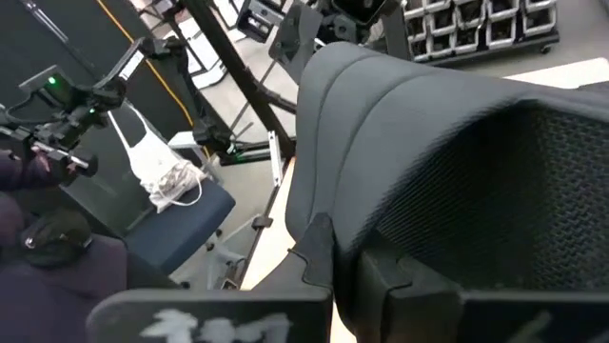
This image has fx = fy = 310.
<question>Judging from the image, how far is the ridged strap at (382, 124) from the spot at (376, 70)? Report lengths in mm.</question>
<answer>29 millimeters</answer>
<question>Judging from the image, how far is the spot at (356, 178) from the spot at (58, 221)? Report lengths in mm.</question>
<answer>900 millimeters</answer>
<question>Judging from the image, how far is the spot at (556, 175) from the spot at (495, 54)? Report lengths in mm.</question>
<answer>2421 millimeters</answer>
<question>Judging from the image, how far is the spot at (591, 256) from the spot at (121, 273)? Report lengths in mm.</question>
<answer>979 millimeters</answer>
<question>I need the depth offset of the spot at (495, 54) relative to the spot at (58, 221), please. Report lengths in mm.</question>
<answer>1312 millimeters</answer>
